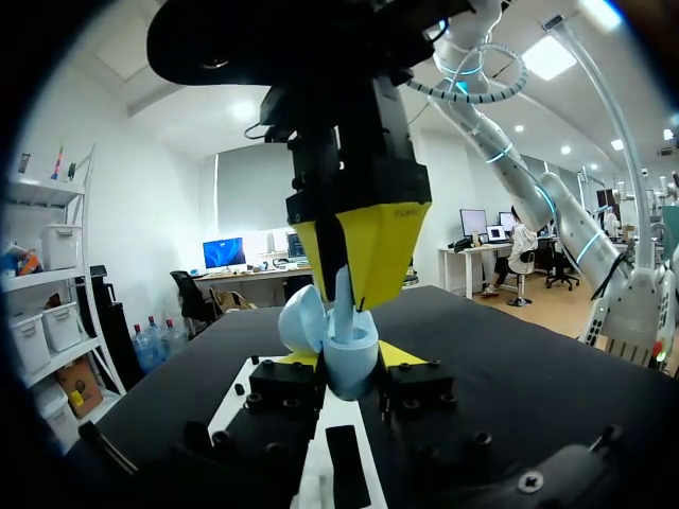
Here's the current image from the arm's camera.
Is the pale blue earbud at column 342, row 287 further away from the camera than pixel column 297, row 267? nope
What is the distance between the camera and the case at column 350, row 355? 8 centimeters
Find the real distance, not the image one, between pixel column 270, row 355 and the pale blue earbud at column 342, row 287. 32 centimeters
